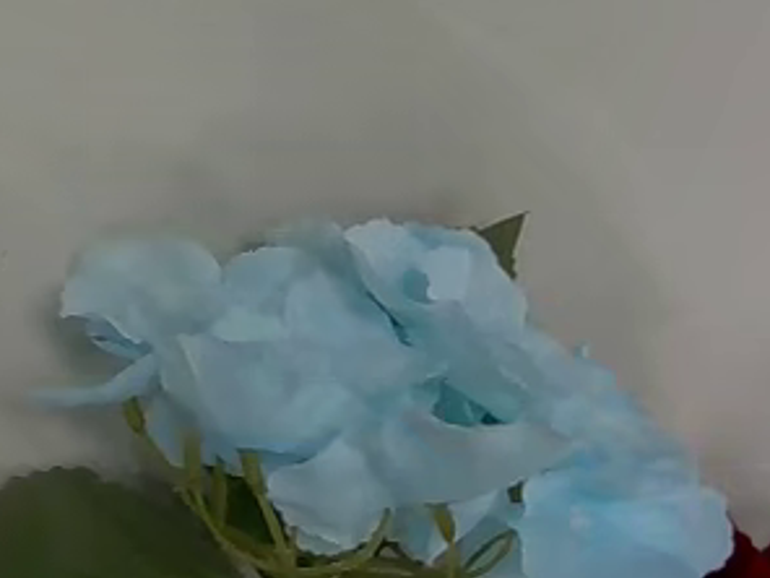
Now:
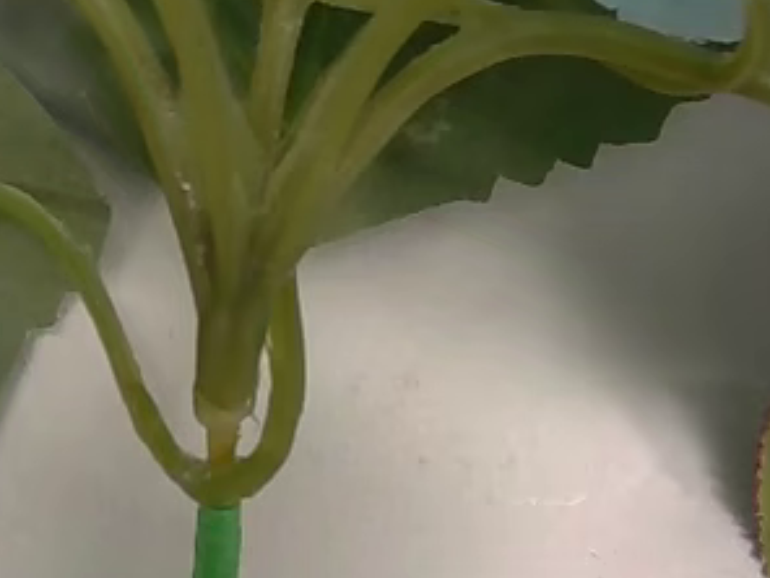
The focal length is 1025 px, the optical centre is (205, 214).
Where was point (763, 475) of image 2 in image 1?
out of view
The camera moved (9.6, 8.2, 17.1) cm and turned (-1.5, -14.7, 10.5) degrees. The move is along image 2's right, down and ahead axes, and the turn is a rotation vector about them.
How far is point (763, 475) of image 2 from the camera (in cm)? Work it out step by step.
Match in image 1: out of view, so can't triangulate
Estimated depth ≈ 10.5 cm
